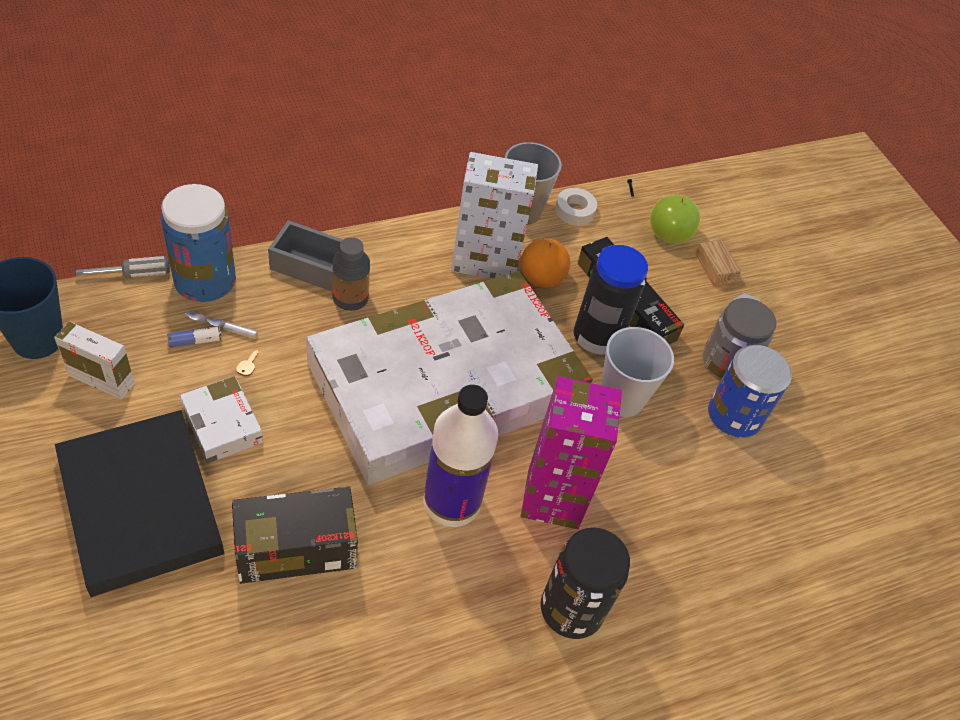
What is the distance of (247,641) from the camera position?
103.4 cm

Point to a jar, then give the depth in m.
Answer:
[610, 296], 1.223 m

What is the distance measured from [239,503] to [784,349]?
2.538 feet

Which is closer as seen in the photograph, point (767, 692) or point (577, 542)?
point (577, 542)

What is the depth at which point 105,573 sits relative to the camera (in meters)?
1.030

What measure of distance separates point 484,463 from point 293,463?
261mm

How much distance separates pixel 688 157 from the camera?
2.706m

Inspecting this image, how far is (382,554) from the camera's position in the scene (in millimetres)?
1111

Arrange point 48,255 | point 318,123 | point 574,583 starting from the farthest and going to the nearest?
point 318,123, point 48,255, point 574,583

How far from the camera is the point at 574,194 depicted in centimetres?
147.7

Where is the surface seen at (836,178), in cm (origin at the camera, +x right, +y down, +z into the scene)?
(58.5, -29.8, 160.3)

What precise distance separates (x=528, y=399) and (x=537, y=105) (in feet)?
5.736

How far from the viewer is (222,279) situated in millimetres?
1273

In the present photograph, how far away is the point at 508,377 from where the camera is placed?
121.1cm

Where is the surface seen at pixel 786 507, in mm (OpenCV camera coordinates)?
(381, 183, 1213)

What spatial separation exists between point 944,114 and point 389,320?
2408 mm

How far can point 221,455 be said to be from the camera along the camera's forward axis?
1.154 m

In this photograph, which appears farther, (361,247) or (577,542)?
(361,247)
